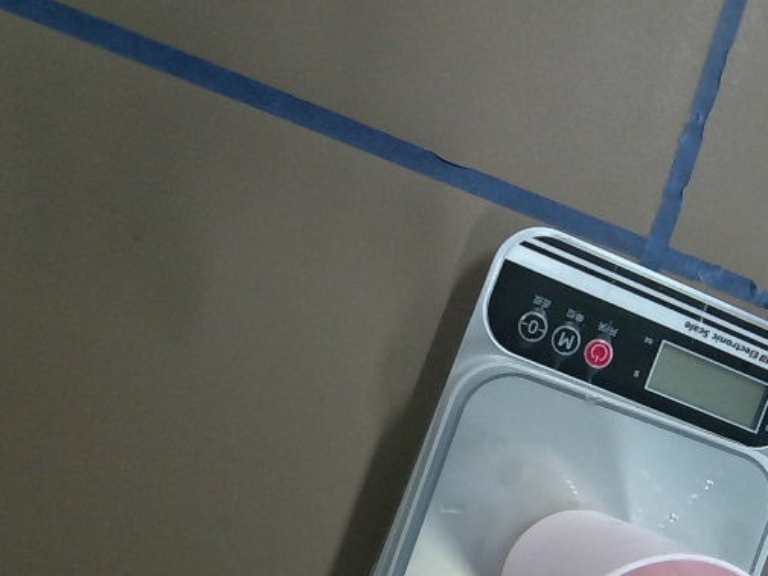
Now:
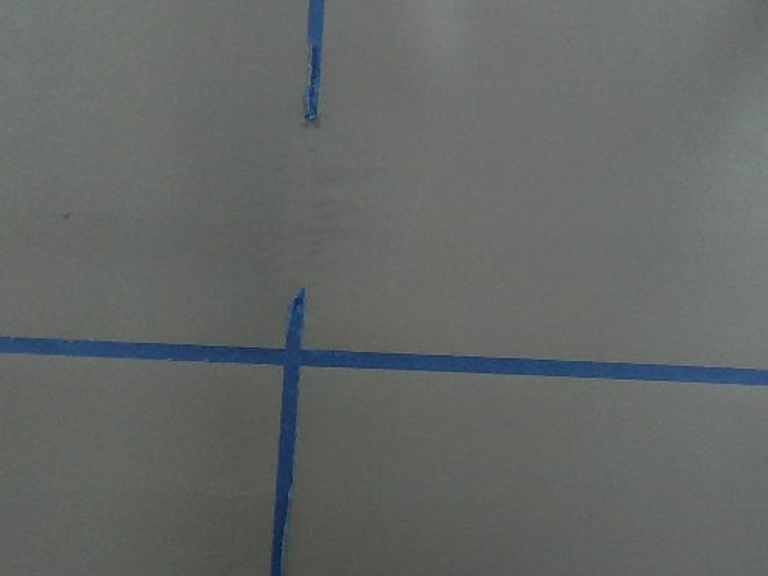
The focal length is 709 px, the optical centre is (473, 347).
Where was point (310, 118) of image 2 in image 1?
out of view
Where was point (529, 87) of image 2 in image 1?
out of view
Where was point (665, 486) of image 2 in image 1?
[200, 257]
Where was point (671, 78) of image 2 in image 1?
out of view
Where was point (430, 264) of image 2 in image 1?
out of view
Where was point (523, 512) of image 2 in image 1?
out of view
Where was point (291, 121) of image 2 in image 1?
out of view
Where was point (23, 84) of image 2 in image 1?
out of view
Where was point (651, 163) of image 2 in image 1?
out of view
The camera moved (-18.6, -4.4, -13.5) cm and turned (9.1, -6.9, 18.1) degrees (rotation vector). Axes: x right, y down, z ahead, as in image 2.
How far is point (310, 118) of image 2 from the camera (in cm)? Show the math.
Match in image 1: out of view, so can't triangulate
Depth by eye ≈ 44.5 cm
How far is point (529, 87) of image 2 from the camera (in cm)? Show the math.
Match in image 1: out of view, so can't triangulate
Depth by eye ≈ 45.3 cm
